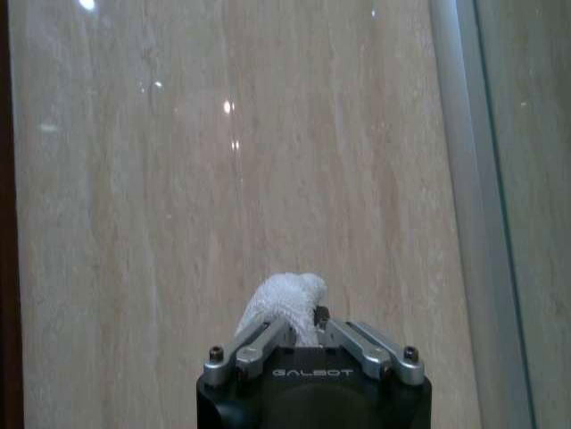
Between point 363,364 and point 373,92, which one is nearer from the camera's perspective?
point 363,364

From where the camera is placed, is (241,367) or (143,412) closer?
(241,367)

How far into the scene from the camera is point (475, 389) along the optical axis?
31.7 centimetres

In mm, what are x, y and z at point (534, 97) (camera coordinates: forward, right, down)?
(317, 266, -96)

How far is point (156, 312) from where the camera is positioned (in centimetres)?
31.8

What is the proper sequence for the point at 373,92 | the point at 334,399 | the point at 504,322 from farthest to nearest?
the point at 373,92, the point at 504,322, the point at 334,399

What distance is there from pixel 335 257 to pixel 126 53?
0.299m

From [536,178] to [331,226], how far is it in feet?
0.722

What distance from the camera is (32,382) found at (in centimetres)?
30.7

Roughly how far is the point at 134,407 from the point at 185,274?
117 mm

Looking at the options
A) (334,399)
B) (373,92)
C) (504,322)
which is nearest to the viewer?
(334,399)

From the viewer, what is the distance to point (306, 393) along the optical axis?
0.113 metres

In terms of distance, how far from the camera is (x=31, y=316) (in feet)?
1.024

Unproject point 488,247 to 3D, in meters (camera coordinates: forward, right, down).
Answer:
(0.303, 0.207, 0.024)

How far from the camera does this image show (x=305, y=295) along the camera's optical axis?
17.7 centimetres

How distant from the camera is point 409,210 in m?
0.339

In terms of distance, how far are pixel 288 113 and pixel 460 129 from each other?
0.192 m

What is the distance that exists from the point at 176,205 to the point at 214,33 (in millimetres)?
158

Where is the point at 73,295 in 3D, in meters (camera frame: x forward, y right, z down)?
(0.316, -0.235, 0.065)

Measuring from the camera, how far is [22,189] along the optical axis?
321 millimetres

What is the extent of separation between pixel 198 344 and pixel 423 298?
25.4 cm

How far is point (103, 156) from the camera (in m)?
0.328

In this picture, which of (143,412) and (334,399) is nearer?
(334,399)
